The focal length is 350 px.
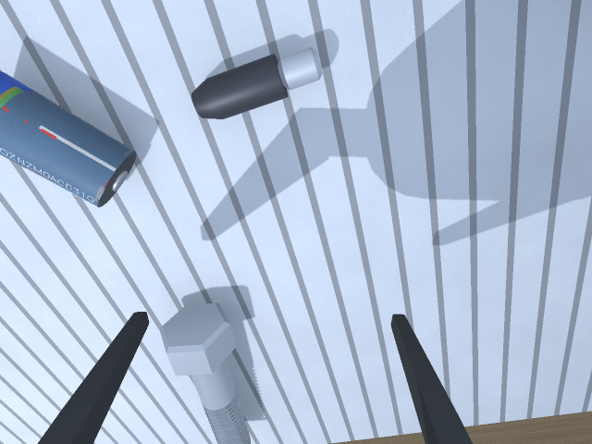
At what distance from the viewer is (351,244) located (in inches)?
6.53

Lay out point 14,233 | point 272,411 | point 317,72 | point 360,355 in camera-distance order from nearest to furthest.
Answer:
point 317,72 < point 14,233 < point 360,355 < point 272,411

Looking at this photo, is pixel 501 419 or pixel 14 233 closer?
pixel 14 233

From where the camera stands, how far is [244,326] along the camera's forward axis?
7.64 inches

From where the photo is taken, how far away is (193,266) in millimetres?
174

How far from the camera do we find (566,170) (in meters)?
0.146

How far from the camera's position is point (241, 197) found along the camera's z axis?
0.507 ft

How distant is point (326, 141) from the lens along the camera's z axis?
0.141 metres

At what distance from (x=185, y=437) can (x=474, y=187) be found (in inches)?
9.91

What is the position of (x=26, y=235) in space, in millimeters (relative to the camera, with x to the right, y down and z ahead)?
(-129, 6, 167)

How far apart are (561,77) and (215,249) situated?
0.157 m

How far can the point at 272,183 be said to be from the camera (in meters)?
0.151

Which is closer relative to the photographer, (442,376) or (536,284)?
(536,284)

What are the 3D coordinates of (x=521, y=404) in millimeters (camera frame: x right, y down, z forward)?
(146, 118, 225)

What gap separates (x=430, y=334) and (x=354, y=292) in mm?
54

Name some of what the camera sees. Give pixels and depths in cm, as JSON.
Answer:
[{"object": "battery", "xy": [60, 144], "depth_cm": 12.0}, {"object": "bolt", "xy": [202, 353], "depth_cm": 16.0}, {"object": "plug", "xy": [255, 84], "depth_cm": 11.7}]

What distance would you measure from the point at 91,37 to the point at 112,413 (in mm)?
233

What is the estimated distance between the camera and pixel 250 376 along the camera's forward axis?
216mm
